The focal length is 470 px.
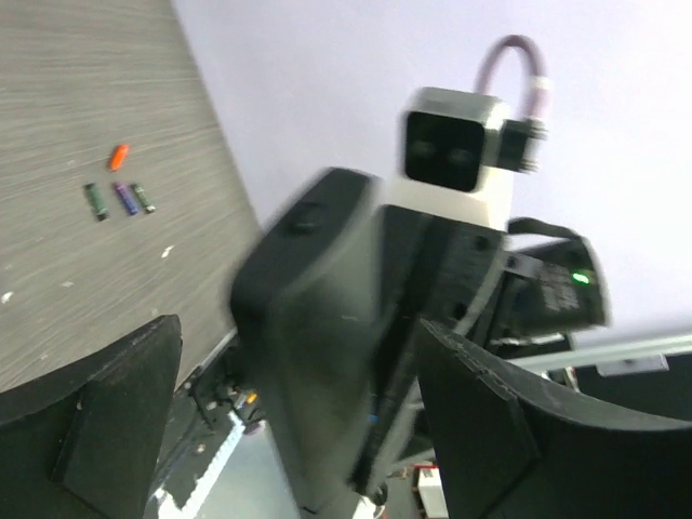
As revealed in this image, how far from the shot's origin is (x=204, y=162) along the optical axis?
29.37 inches

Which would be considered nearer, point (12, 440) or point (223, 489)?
point (12, 440)

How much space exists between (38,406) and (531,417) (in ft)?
0.25

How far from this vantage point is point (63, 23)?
51.7 cm

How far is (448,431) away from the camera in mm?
114

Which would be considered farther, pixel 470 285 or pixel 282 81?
pixel 282 81

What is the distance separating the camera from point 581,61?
2.351 feet

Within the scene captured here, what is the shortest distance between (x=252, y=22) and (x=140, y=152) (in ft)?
1.09

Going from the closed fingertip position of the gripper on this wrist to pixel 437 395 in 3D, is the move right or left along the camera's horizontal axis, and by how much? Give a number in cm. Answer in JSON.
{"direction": "right", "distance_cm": 4.0}

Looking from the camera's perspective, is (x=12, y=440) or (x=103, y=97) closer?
(x=12, y=440)

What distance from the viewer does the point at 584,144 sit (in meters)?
0.76

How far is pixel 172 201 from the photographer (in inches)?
25.11

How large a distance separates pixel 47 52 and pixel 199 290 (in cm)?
34.0

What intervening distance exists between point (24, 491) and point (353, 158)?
798 mm

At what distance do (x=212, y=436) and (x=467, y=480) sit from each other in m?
0.56

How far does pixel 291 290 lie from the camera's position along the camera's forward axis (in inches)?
3.31

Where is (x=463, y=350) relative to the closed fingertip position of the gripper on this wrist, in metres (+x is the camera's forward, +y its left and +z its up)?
(-0.039, -0.043, -0.002)

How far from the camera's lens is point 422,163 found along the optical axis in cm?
24.0

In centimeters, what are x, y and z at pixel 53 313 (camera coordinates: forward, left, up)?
(42.0, 27.9, -5.1)

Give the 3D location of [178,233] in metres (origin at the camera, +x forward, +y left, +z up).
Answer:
(0.635, 0.234, 0.037)

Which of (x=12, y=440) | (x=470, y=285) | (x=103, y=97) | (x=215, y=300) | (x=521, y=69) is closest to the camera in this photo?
(x=12, y=440)

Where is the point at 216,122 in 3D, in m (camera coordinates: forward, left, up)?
(0.815, 0.231, 0.244)

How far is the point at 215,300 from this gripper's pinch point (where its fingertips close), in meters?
0.56

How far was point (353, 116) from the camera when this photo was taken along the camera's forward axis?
80.2 centimetres

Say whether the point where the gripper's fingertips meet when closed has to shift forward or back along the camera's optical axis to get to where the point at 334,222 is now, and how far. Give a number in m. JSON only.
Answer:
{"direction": "back", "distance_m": 0.055}

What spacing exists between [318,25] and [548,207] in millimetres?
483

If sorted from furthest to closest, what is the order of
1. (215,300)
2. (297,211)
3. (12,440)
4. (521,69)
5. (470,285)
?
1. (521,69)
2. (215,300)
3. (470,285)
4. (297,211)
5. (12,440)
